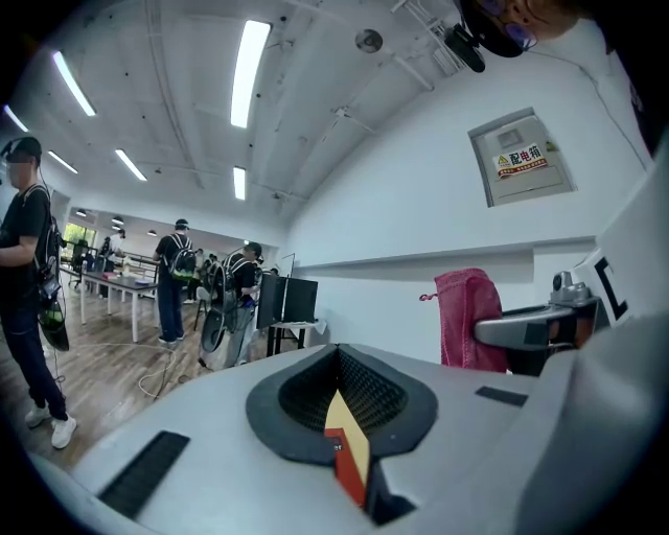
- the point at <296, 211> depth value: 4402 millimetres
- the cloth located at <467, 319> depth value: 149 millimetres
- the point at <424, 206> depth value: 941 millimetres
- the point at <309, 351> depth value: 94 millimetres
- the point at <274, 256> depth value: 4920 millimetres
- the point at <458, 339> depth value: 149 millimetres
